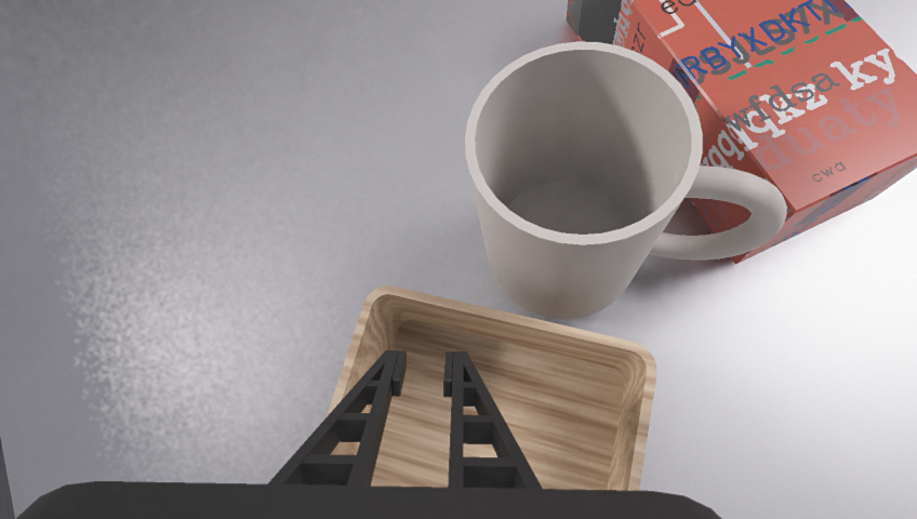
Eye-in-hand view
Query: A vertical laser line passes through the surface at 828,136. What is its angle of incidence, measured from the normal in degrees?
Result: about 0 degrees
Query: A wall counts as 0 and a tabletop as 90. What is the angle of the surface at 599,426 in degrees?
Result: about 90 degrees
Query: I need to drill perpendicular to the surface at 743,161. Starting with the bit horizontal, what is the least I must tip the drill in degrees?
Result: about 0 degrees
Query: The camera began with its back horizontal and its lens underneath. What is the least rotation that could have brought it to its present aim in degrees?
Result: about 20 degrees
